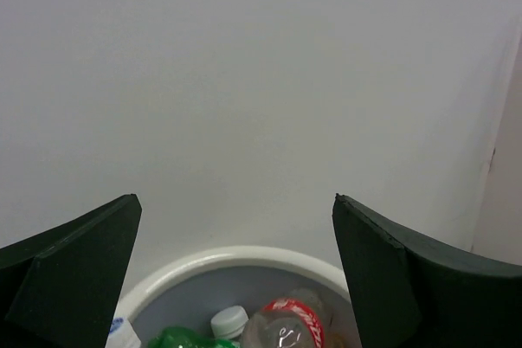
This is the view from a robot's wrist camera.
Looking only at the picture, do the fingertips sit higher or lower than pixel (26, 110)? lower
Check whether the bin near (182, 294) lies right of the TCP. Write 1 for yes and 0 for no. 0
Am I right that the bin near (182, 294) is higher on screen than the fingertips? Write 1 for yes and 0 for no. 0
